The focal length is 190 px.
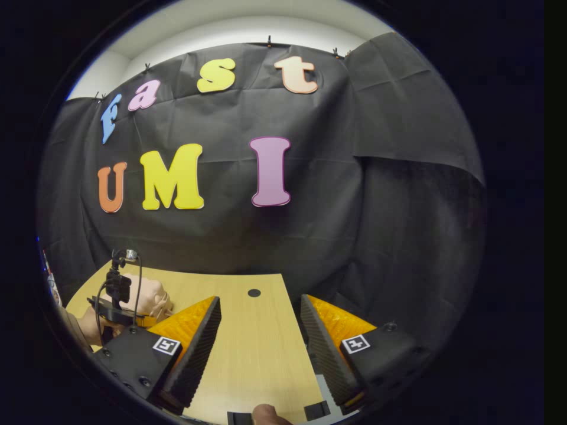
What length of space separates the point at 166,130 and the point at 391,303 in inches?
52.25

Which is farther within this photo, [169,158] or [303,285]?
[303,285]

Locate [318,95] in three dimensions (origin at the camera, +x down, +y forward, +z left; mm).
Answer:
(-617, 688, -179)

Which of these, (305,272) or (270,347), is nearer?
(270,347)

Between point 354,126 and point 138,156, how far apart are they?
1.073 metres

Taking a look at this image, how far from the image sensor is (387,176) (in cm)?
69.9

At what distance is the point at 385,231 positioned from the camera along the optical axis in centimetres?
71.7

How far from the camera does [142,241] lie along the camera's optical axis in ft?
2.407

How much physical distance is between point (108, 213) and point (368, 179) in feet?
4.611

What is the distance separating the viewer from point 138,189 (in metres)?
0.679

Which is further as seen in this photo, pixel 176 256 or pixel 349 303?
pixel 349 303

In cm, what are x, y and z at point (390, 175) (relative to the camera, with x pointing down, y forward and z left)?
(-17.9, 68.6, -46.2)

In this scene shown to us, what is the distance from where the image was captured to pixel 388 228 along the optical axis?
0.703m

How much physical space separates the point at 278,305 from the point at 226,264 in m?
0.328

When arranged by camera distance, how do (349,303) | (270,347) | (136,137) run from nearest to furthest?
(270,347)
(136,137)
(349,303)

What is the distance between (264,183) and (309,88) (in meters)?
0.584

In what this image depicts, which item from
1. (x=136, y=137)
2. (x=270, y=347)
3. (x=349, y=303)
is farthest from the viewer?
(x=349, y=303)

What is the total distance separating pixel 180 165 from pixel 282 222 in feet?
1.703

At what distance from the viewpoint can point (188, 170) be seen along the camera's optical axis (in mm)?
674

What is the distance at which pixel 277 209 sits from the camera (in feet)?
2.517

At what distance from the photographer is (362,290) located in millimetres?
791

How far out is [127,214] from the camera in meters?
0.706

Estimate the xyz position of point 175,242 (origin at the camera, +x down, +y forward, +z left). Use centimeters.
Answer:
(15.8, 72.9, 48.8)
